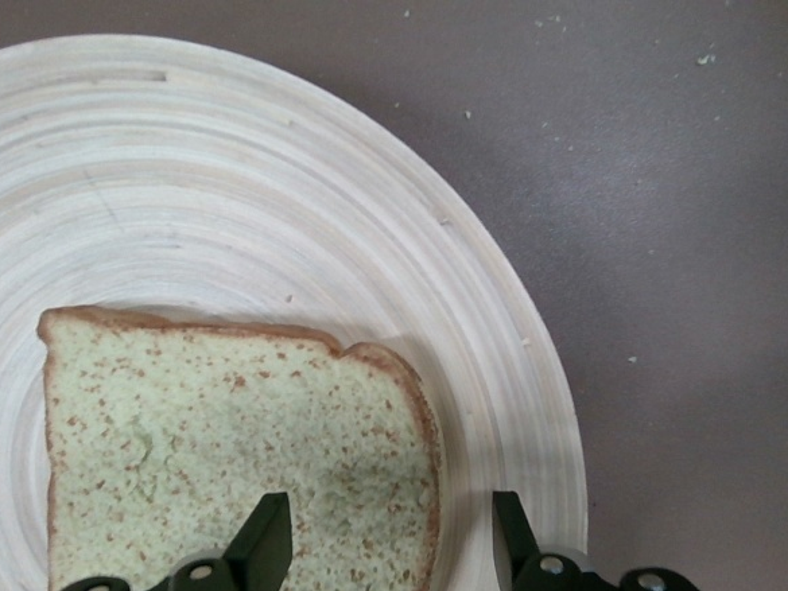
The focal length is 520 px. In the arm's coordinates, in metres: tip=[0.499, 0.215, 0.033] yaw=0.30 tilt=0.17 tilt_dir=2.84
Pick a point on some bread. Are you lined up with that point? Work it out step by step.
Bread: pixel (181, 420)
Where the gripper would land: (390, 514)
Gap right in the image ~ -0.066 m
Gap up in the image ~ 0.030 m
Image right, in the arm's axes = (cos(yaw), sin(yaw)) = (cos(0.30), sin(0.30)) = (0.955, 0.296)
Image up, in the arm's axes = (-sin(yaw), cos(yaw)) = (-0.296, 0.955)
Move = gap right * image right + gap up * image up = -0.066 * (0.955, 0.296) + 0.030 * (-0.296, 0.955) = (-0.072, 0.009) m
Goal = tip + move = (0.499, 0.215) + (-0.072, 0.009) = (0.427, 0.224) m
Length of the move = sqrt((-0.072)**2 + 0.009**2) = 0.073 m
Lined up (within 0.02 m)? 0.073 >= 0.02, so no
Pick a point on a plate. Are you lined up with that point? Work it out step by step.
Plate: pixel (177, 178)
Where the gripper would land: (390, 514)
Gap right in the image ~ -0.069 m
Gap up in the image ~ 0.108 m
Image right, in the arm's axes = (cos(yaw), sin(yaw)) = (cos(0.30), sin(0.30)) = (0.955, 0.296)
Image up, in the arm's axes = (-sin(yaw), cos(yaw)) = (-0.296, 0.955)
Move = gap right * image right + gap up * image up = -0.069 * (0.955, 0.296) + 0.108 * (-0.296, 0.955) = (-0.098, 0.083) m
Goal = tip + move = (0.499, 0.215) + (-0.098, 0.083) = (0.401, 0.298) m
Length of the move = sqrt((-0.098)**2 + 0.083**2) = 0.128 m
Lined up (within 0.02 m)? 0.128 >= 0.02, so no
